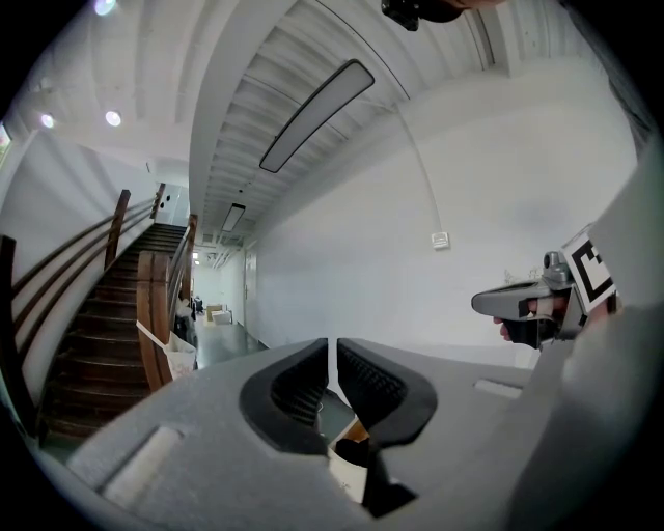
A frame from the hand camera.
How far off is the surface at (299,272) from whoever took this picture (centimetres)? It's about 177.7 cm away.
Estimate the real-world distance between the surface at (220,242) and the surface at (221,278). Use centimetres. About 119.0 cm.
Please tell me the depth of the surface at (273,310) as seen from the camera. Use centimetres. I'd estimate 224.0 cm.
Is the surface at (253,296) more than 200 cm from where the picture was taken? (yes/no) Yes
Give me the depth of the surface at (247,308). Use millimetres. It's about 3327 mm away.
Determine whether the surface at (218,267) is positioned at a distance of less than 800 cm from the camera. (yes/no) Yes
